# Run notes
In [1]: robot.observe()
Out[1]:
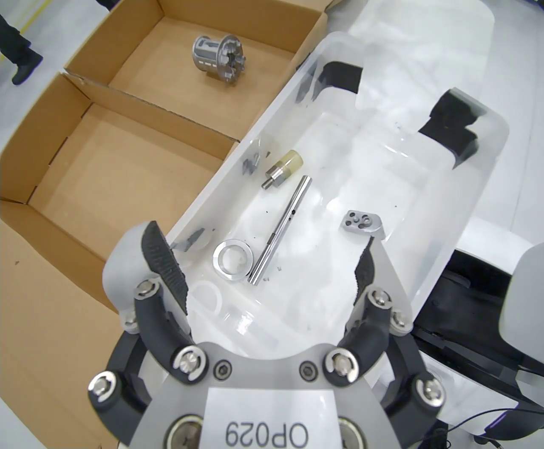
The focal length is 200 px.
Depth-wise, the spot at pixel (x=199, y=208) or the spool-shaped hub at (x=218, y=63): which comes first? the spot at pixel (x=199, y=208)
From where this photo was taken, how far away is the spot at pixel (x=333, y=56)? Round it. The spot at pixel (x=333, y=56) sits about 20 centimetres away.
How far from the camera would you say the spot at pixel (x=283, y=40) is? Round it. The spot at pixel (x=283, y=40) sits about 29 centimetres away.
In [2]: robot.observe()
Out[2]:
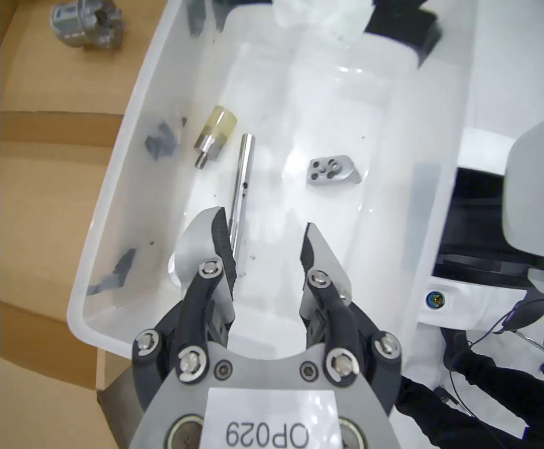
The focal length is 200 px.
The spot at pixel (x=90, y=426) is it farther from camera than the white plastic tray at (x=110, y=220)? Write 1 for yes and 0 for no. 1
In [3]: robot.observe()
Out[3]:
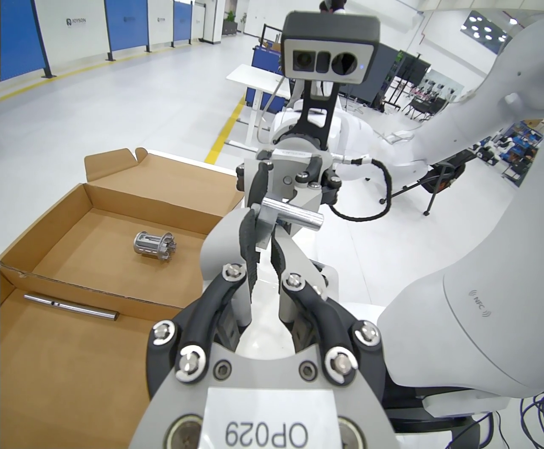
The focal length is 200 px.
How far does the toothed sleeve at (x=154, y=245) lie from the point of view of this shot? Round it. 38 centimetres, roughly.
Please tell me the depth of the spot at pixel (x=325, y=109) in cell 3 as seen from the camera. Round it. The camera is 21 centimetres from the spot at pixel (x=325, y=109) in cell 3.
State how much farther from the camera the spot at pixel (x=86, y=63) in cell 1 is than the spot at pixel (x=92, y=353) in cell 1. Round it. Around 8 centimetres, I think.
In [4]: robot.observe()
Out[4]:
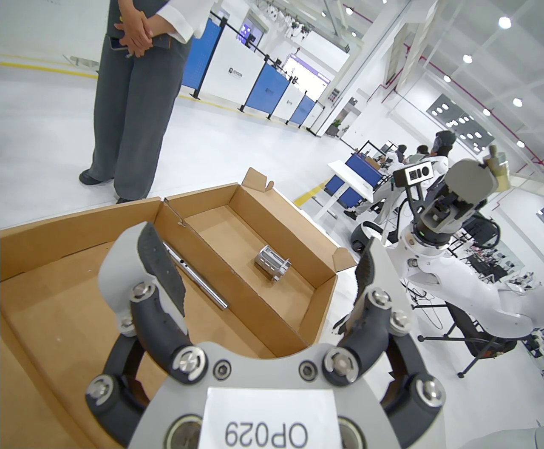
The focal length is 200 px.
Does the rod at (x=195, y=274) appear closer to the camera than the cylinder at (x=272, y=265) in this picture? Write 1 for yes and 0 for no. 1
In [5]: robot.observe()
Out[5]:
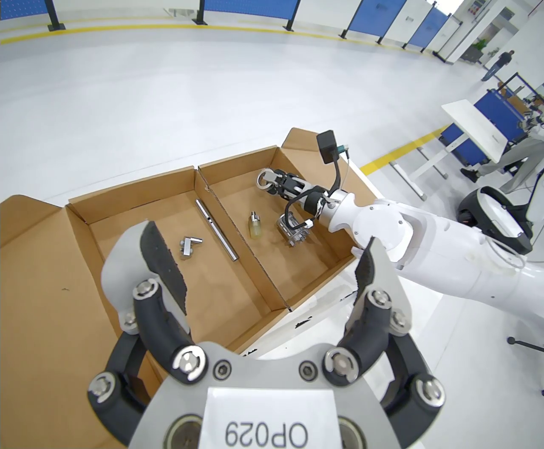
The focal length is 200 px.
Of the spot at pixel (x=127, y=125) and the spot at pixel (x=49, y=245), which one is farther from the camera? I think the spot at pixel (x=127, y=125).
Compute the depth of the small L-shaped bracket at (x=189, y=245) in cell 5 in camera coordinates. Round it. 36 centimetres.
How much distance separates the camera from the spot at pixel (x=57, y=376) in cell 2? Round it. Roughly 15 centimetres.
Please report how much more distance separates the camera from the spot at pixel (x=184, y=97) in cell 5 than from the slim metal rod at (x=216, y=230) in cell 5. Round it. Around 113 centimetres deeper.
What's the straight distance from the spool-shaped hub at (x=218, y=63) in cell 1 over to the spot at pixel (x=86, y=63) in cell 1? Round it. About 22 centimetres.
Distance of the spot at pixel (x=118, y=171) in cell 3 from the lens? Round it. I'd estimate 51 centimetres.
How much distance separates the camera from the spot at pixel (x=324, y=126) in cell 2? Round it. I'd say 20 centimetres.
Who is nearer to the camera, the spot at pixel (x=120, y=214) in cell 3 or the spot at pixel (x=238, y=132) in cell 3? The spot at pixel (x=120, y=214) in cell 3.
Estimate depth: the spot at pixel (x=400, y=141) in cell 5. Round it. 225 centimetres or so.
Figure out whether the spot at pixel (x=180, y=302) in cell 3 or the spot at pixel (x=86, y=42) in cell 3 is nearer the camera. Going with the spot at pixel (x=180, y=302) in cell 3.
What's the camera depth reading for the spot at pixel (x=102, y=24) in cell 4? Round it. 175 centimetres or so.
